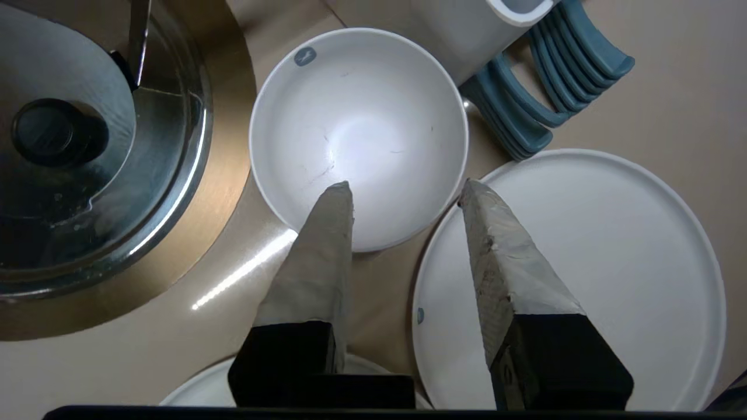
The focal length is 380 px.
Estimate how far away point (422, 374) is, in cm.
25.6
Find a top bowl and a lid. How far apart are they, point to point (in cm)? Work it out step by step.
Top bowl: pixel (358, 116), depth ≈ 22.8 cm
Lid: pixel (88, 145), depth ≈ 24.6 cm
Gap across the image ≈ 17.8 cm
Depth gap = 24.6 − 22.8 = 1.8 cm
Straight-line distance = √(gap across the image² + depth gap²) = √(17.8² + 1.8²) = 17.9 cm
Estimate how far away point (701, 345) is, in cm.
28.5
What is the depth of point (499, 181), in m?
0.272
